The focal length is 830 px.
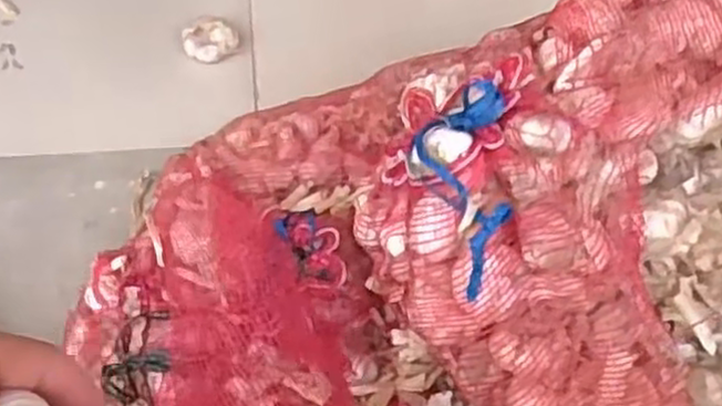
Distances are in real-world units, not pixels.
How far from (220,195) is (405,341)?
0.196 meters

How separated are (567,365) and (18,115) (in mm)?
623

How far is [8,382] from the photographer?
0.710ft

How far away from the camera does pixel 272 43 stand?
0.956m

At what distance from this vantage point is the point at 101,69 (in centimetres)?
91.5

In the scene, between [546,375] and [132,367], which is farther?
[132,367]

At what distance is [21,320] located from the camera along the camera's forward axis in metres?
0.764

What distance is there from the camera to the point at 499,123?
0.612 metres

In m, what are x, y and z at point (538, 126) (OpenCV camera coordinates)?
(0.122, -0.052, 0.590)

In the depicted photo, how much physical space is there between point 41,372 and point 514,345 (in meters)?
0.416

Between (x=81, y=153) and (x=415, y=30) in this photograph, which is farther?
(x=415, y=30)

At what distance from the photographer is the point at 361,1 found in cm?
100.9

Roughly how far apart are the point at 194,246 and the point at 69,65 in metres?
0.306

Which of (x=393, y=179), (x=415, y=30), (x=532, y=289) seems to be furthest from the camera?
(x=415, y=30)

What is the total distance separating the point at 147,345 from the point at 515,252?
32.4 cm

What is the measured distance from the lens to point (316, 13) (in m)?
0.990

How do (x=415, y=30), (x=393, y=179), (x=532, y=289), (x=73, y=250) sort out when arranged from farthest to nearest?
1. (x=415, y=30)
2. (x=73, y=250)
3. (x=393, y=179)
4. (x=532, y=289)

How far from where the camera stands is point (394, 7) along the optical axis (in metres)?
1.010

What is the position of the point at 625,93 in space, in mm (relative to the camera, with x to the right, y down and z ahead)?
(197, -82, 646)

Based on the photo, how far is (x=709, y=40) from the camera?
668 mm

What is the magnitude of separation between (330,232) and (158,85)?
0.340m

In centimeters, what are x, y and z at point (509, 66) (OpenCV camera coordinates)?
(10.9, -10.0, 63.0)
